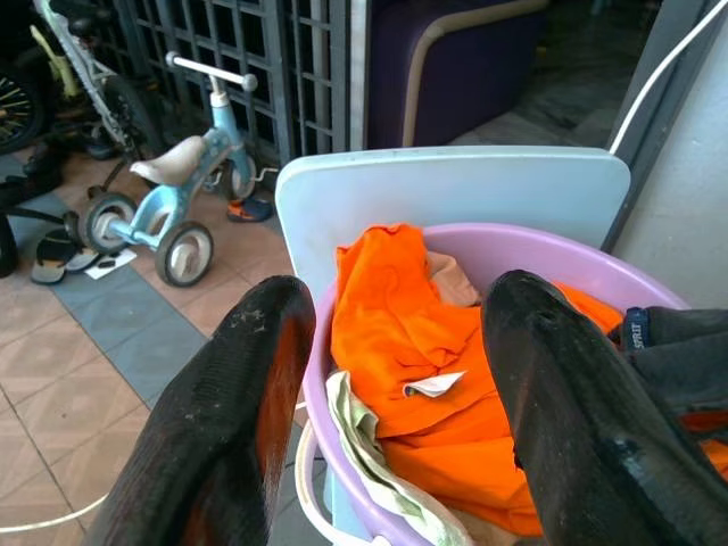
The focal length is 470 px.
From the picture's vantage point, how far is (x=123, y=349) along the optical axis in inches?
42.42

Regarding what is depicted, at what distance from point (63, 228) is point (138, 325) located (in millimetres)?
463

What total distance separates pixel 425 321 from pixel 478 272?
0.486 ft

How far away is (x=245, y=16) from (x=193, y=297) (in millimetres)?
785

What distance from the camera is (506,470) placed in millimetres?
279

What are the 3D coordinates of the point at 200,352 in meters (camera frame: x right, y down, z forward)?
(-0.025, 0.012, 0.069)

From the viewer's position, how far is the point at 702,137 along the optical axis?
75.2 centimetres

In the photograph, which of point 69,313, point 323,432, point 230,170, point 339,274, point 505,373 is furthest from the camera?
point 230,170

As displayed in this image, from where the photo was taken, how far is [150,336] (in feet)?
3.629

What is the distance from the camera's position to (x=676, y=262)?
0.874 m

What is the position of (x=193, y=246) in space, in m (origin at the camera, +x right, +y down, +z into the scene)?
(-0.443, -0.069, 1.187)

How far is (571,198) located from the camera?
1.645 ft

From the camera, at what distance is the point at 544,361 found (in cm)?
7.1

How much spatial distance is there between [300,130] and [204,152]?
0.282 m

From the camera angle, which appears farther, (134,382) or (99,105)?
(99,105)

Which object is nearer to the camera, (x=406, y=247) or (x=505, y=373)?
(x=505, y=373)

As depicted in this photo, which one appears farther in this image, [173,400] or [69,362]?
[69,362]

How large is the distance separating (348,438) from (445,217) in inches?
11.05

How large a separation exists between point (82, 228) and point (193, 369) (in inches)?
54.02

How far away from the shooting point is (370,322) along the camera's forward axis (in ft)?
1.174

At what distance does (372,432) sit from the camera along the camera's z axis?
29.7 centimetres

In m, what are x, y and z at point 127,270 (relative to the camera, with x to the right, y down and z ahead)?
(-0.656, -0.008, 1.269)

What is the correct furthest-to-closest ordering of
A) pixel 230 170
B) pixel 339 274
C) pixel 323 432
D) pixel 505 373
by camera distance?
1. pixel 230 170
2. pixel 339 274
3. pixel 323 432
4. pixel 505 373
